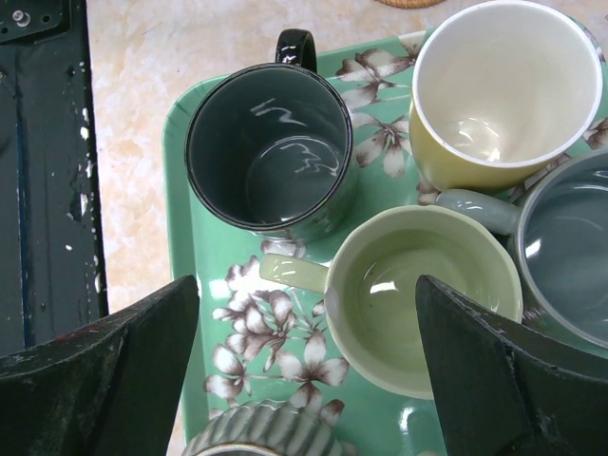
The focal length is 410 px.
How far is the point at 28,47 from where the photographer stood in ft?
1.205

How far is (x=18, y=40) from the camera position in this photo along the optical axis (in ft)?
1.201

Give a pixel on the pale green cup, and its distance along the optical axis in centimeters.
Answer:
(382, 318), 26.7 centimeters

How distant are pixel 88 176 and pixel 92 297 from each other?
0.098 m

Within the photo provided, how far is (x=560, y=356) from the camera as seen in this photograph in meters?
0.078

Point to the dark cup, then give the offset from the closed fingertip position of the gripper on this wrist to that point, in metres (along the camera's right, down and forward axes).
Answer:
(271, 147), offset (-0.024, -0.077, 0.139)

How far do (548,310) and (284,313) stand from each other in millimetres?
163

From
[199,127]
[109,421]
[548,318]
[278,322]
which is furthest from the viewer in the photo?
[278,322]

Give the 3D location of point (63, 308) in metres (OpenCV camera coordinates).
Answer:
(-0.185, 0.062, 0.319)

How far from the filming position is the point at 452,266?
10.10 inches

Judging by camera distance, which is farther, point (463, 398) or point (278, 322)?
point (278, 322)

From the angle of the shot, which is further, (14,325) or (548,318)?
(14,325)

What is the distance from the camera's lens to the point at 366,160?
11.44 inches

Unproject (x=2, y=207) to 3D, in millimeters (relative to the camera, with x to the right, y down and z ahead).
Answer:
(-246, -17, 340)

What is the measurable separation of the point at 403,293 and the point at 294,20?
0.227m

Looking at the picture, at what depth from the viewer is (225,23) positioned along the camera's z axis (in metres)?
0.338

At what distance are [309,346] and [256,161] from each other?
132mm

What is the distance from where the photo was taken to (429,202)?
0.276 meters

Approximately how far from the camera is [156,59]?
0.344 metres
